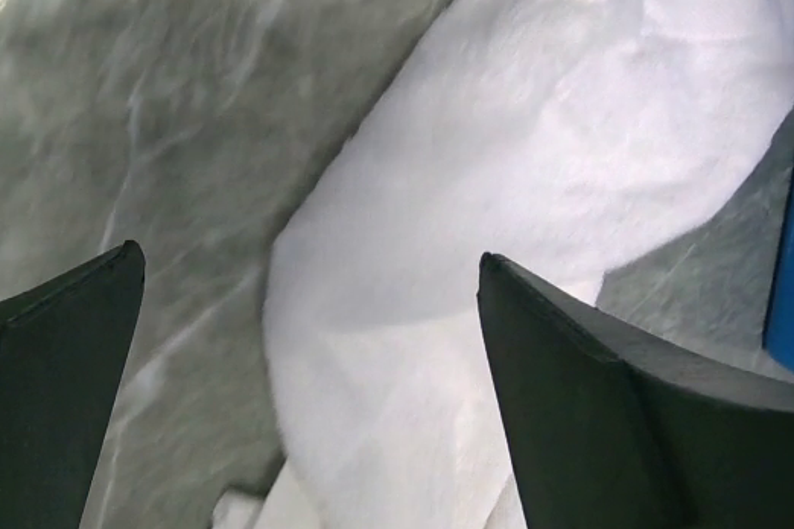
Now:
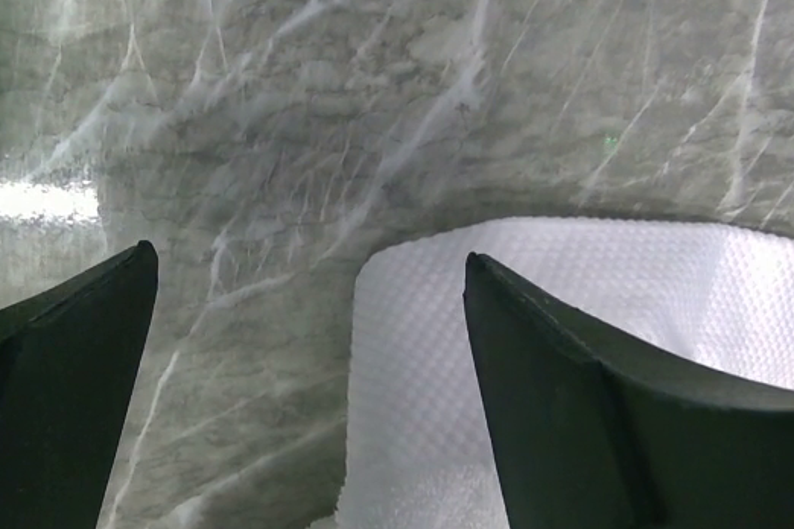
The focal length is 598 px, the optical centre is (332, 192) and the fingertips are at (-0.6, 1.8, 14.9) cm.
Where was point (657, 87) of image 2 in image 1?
out of view
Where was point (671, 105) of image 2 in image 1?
out of view
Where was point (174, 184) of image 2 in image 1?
[84, 50]
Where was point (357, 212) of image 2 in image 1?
[246, 62]
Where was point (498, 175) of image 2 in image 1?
[355, 19]
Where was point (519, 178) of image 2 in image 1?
[372, 21]
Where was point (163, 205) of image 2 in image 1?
[77, 71]
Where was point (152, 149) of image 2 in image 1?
[60, 19]
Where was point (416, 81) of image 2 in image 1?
out of view
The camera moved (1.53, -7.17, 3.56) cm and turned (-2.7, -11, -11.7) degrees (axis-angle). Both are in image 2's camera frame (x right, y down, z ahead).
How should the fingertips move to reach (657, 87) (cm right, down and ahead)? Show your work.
Same point in image 1: out of view, so can't triangulate
Depth by eye ≈ 21.2 cm
Right of the camera ≈ 11.7 cm
Down from the camera ≈ -3.8 cm
From the fingertips = (right, down, depth) − fingertips = (11.7, -3.8, 21.2) − (-0.6, 1.8, 14.9) = (12.3, -5.6, 6.3) cm
Would the fingertips close on that exact spot? no
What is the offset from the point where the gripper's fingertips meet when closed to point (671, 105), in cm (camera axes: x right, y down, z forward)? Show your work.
Same point in image 1: out of view, so can't triangulate
Depth by eye ≈ 21.6 cm
Right of the camera ≈ 12.4 cm
Down from the camera ≈ -3.2 cm
From the fingertips = (right, down, depth) − fingertips = (12.4, -3.2, 21.6) − (-0.6, 1.8, 14.9) = (13.0, -5.0, 6.7) cm
Would the fingertips close on that exact spot? no
